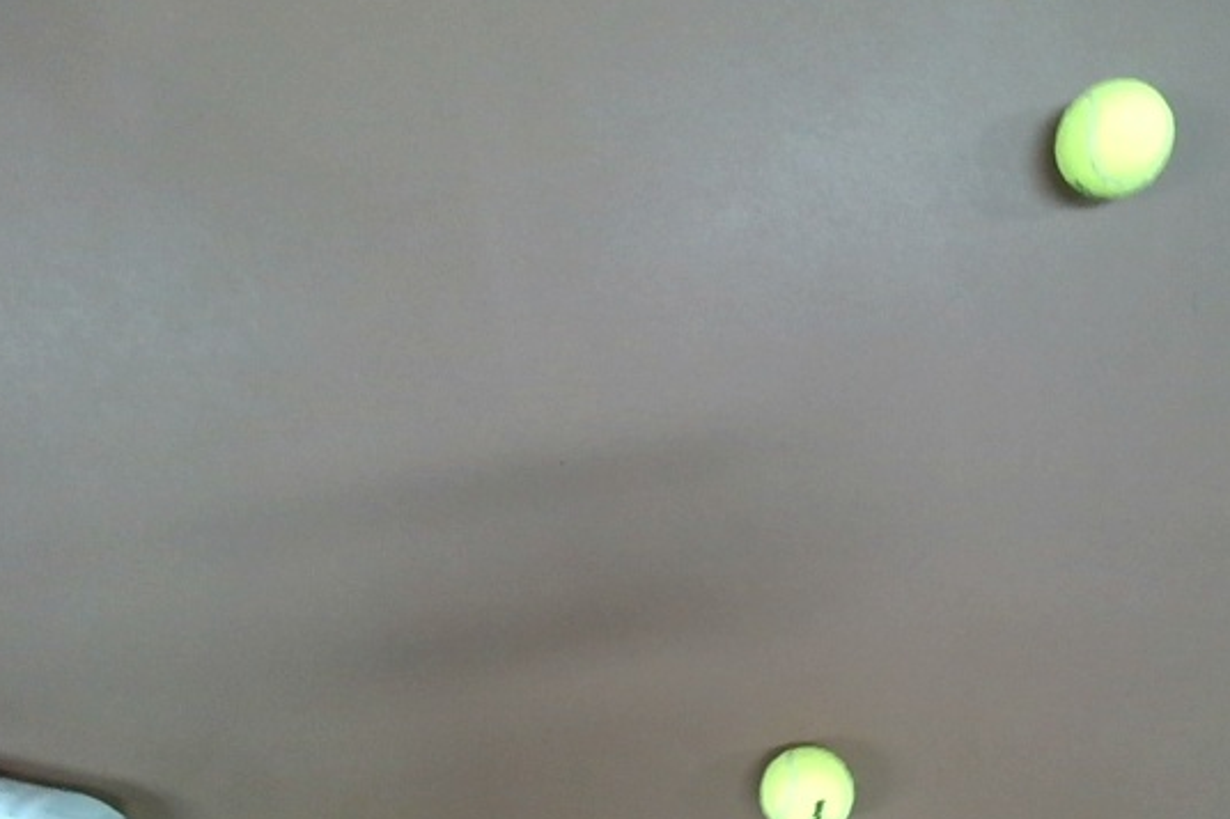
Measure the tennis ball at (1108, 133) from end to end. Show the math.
Actual size ~ 6.6 cm
Edge pixels: (1075, 99), (1152, 177)
Size in the image = sqrt((1152 - 1075)**2 + (177 - 99)**2) = 110 px
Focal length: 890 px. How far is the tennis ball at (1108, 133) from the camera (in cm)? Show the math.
Distance = focal length * actual size / size in the image = 890 * 6.6 / 110 = 53.4 cm
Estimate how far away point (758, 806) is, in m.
0.70
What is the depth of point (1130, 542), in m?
0.64
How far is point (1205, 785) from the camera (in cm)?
69.2
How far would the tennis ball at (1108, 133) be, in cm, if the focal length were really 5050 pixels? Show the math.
Distance = focal length * actual size / size in the image = 5050 * 6.6 / 110 = 303.0 cm
